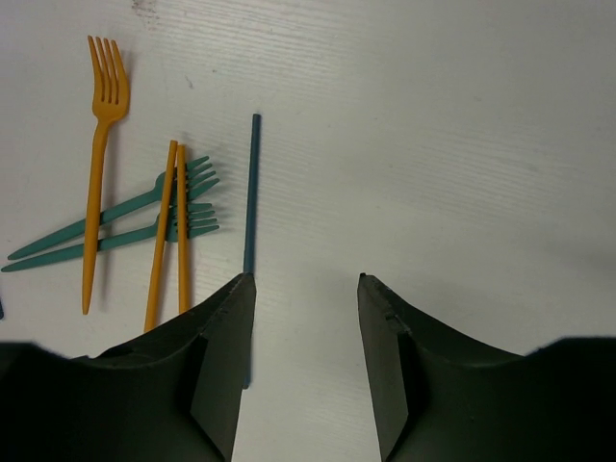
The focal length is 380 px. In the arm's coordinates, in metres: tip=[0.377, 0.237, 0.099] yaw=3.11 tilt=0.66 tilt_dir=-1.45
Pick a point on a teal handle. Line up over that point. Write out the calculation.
Teal handle: at (250, 193)
Where the gripper would land: (324, 233)
Gap right in the image ≈ -0.046 m
Gap up in the image ≈ 0.025 m
Image right, in the arm's axes = (cos(yaw), sin(yaw)) = (cos(3.11), sin(3.11)) = (-1.000, 0.032)
Image up, in the arm's axes = (-sin(yaw), cos(yaw)) = (-0.032, -1.000)
Move = gap right × image right + gap up × image up = -0.046 × (-1.000, 0.032) + 0.025 × (-0.032, -1.000) = (0.045, -0.026) m
Goal = tip + move = (0.377, 0.237) + (0.045, -0.026) = (0.422, 0.211) m
Distance to move = √(0.045² + (-0.026)²) = 0.052 m
Lined up before the move (within 0.02 m)? 0.052 ≥ 0.02, so no
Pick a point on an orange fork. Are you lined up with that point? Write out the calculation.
Orange fork: at (97, 193)
Where the gripper would land: (324, 233)
Gap right in the image ≈ -0.144 m
Gap up in the image ≈ 0.025 m
Image right, in the arm's axes = (cos(yaw), sin(yaw)) = (cos(3.11), sin(3.11)) = (-1.000, 0.032)
Image up, in the arm's axes = (-sin(yaw), cos(yaw)) = (-0.032, -1.000)
Move = gap right × image right + gap up × image up = -0.144 × (-1.000, 0.032) + 0.025 × (-0.032, -1.000) = (0.143, -0.030) m
Goal = tip + move = (0.377, 0.237) + (0.143, -0.030) = (0.520, 0.207) m
Distance to move = √(0.143² + (-0.030)²) = 0.146 m
Lined up (within 0.02 m)? 0.146 ≥ 0.02, so no
